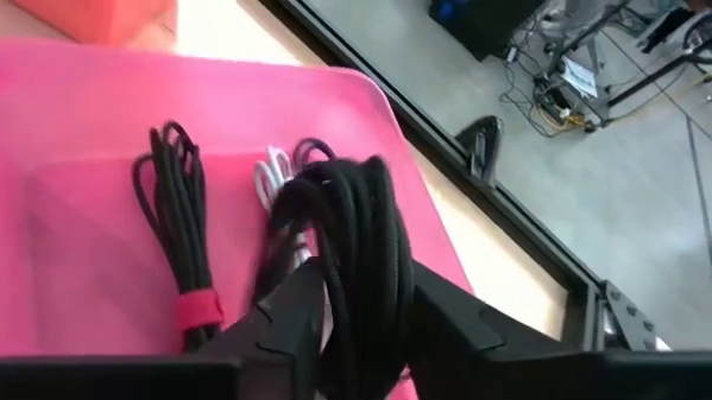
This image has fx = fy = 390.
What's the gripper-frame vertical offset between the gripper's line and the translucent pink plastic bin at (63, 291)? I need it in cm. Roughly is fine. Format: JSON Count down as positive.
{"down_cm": 4}

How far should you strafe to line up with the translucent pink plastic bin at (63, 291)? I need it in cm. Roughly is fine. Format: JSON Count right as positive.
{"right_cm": -13}

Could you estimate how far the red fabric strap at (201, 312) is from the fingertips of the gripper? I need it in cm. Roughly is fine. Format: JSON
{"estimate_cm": 8}

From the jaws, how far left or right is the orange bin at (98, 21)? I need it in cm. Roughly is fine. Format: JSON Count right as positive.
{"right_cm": -13}

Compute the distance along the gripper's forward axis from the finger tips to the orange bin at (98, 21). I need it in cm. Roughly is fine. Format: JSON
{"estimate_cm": 13}

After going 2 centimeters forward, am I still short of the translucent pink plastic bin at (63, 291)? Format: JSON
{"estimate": true}

